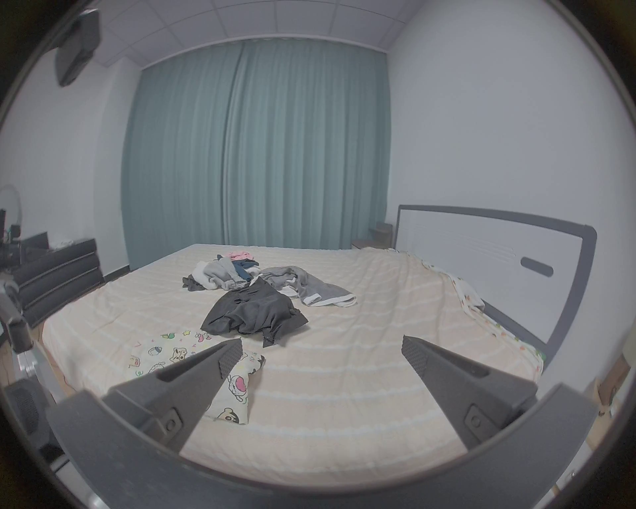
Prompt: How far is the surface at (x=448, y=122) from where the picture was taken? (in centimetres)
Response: 78.8

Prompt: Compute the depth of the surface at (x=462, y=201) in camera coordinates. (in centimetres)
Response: 77.2

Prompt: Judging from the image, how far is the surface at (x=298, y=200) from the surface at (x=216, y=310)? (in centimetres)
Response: 137.7

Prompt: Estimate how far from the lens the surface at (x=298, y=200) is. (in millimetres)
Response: 1689

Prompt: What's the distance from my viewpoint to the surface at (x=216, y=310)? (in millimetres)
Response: 542

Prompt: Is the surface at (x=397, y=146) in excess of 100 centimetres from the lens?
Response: Yes.

